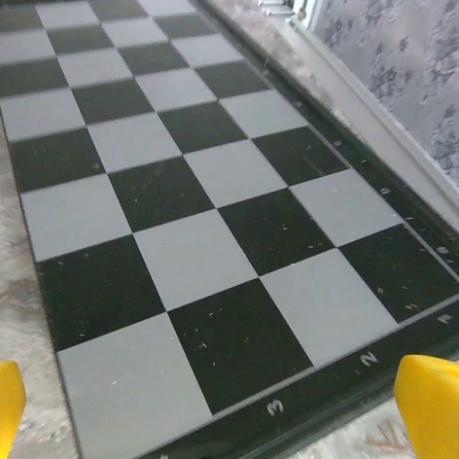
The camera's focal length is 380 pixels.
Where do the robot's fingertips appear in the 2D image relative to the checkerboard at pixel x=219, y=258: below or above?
The robot's fingertips appear below the checkerboard at pixel x=219, y=258 in the 2D image.
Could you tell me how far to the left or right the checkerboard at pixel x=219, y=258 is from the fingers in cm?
For the checkerboard: 0.5 cm to the right.
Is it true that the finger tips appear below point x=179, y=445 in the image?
No.
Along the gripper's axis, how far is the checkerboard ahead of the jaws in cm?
Still 7.0 cm.
